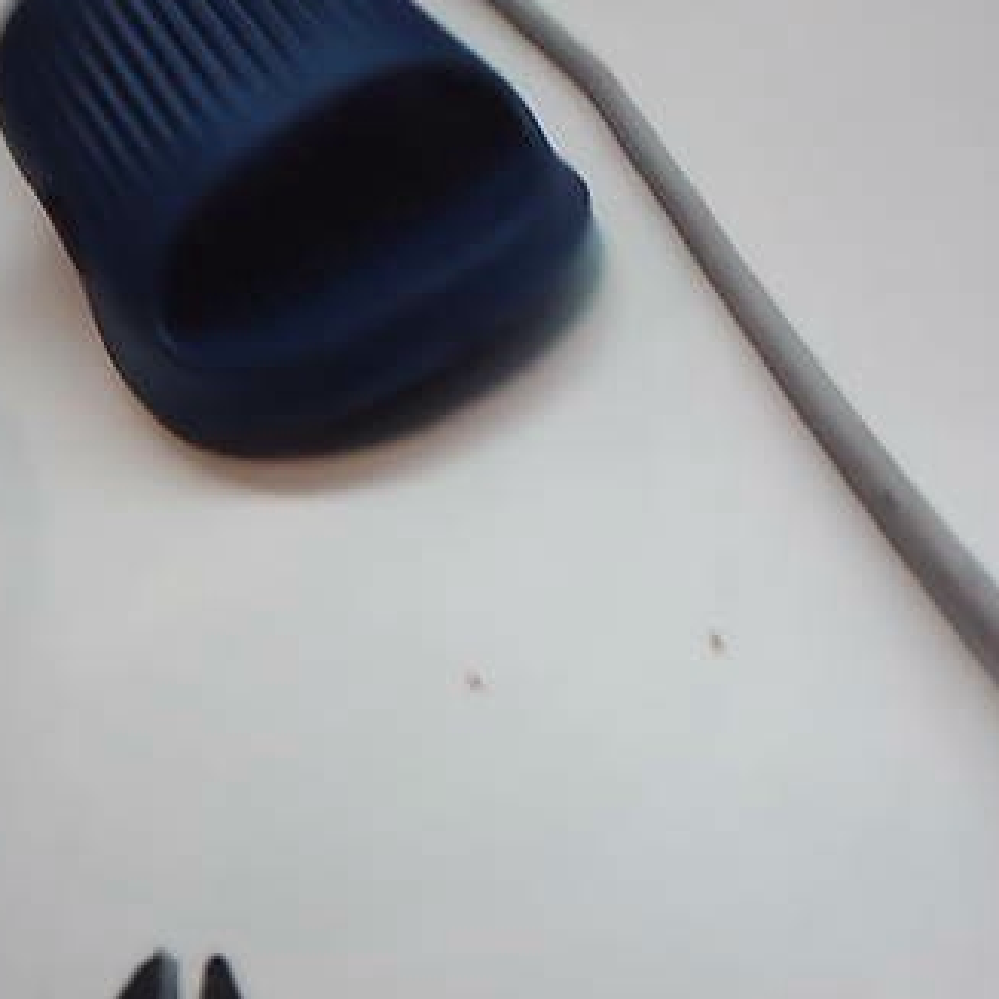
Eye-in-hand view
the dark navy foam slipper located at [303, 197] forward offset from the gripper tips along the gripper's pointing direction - 245 millimetres
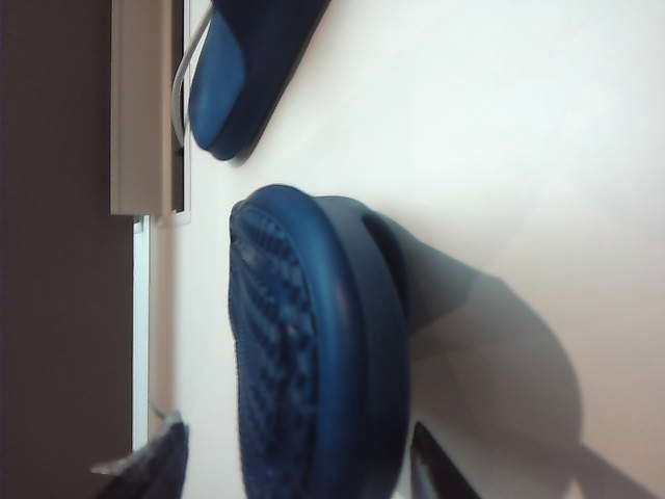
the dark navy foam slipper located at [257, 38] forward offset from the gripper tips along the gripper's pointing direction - 256 millimetres
